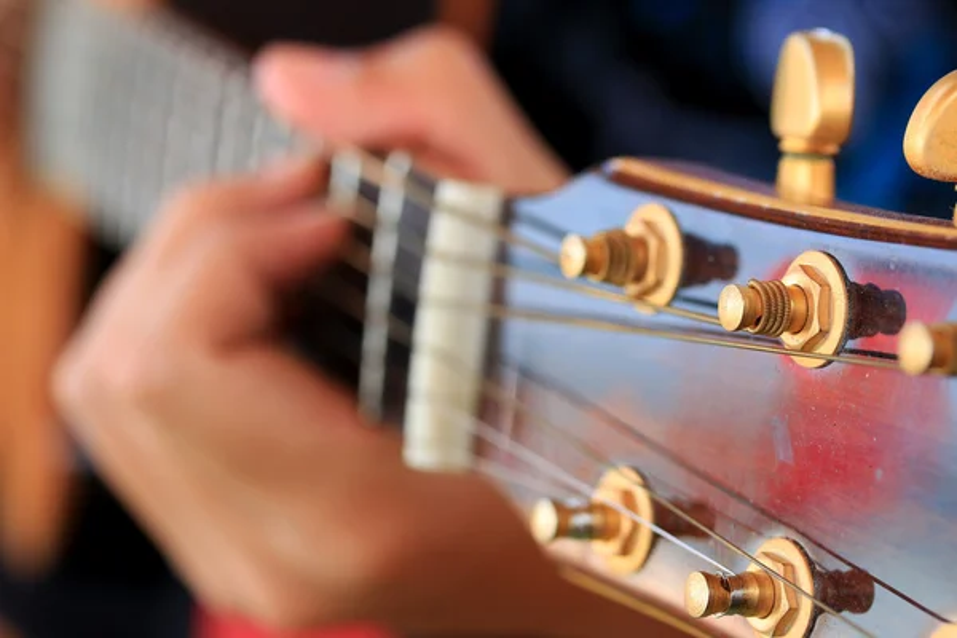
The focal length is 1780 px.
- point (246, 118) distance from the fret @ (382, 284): 7 cm
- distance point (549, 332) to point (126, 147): 19 cm
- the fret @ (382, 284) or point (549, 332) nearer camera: point (549, 332)
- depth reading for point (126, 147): 40 cm
